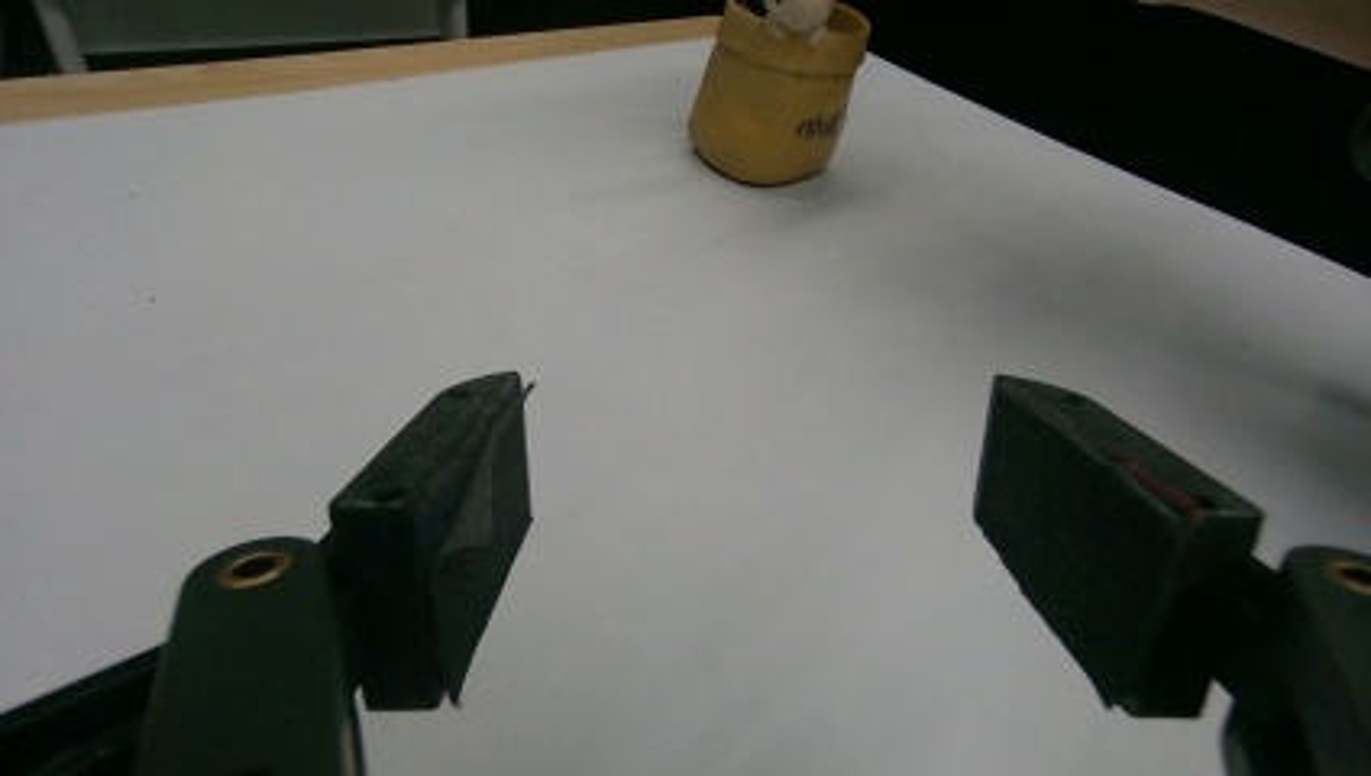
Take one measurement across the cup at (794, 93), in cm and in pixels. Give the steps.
Actual span ≈ 7.5 cm
Opposite edges: (706, 65), (844, 109)
Span in the image = √((844 − 706)² + (109 − 65)²) = 145 px
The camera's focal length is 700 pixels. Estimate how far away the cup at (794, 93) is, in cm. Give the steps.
Distance from the camera = focal length × actual span ÷ span in the image = 700 × 7.5 ÷ 145 = 36.2 cm
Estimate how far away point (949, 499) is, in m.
0.23
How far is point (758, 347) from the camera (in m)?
0.28
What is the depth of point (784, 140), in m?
0.36
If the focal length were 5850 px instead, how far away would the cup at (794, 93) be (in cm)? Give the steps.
Distance from the camera = focal length × actual span ÷ span in the image = 5850 × 7.5 ÷ 145 = 302.6 cm
